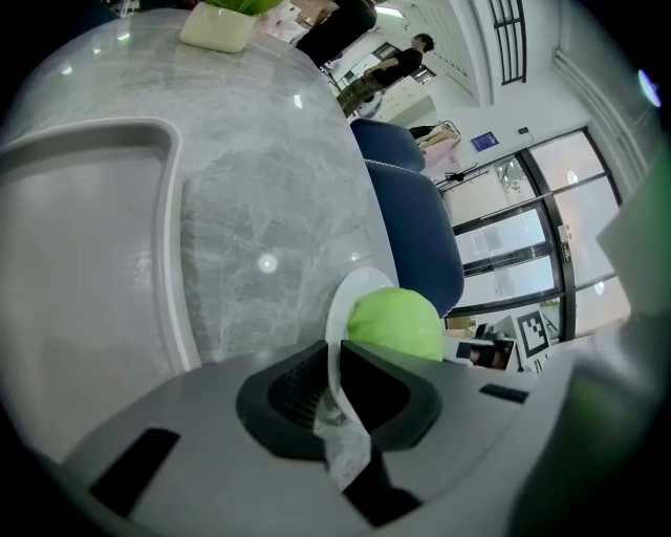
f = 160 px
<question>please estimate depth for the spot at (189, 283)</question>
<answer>Roughly 7.2 centimeters.</answer>
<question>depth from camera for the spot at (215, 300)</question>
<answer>Roughly 8.1 centimeters.</answer>
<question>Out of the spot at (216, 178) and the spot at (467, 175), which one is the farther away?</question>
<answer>The spot at (467, 175).</answer>
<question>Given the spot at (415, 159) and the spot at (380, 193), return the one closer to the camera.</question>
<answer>The spot at (380, 193).</answer>
